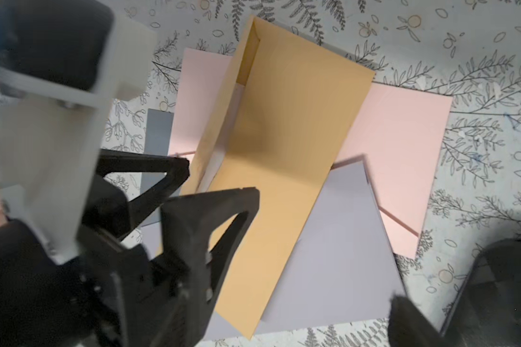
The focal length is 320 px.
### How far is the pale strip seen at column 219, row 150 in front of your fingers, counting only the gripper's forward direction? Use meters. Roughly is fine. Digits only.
0.17

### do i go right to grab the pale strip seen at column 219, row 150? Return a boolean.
false

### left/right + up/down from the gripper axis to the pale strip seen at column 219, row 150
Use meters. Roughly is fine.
left by 0.06 / down by 0.04

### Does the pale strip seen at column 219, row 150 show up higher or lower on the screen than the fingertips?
higher

